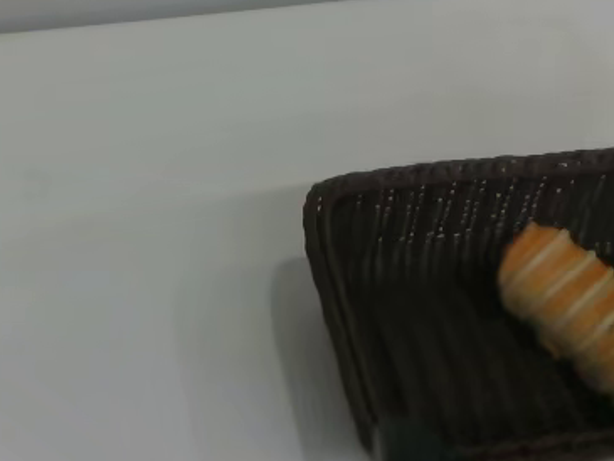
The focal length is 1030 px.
> what depth is pixel [189, 332] at
Tell me briefly.
Somewhere near 67.2 cm.
> What's the distance from my viewpoint to the bread near [599, 325]? Answer in a sentence.
The camera is 65.5 cm from the bread near [599, 325].
> Estimate the distance between the camera and the basket near [327, 295]. Answer in a sentence.
That's 58.9 cm.
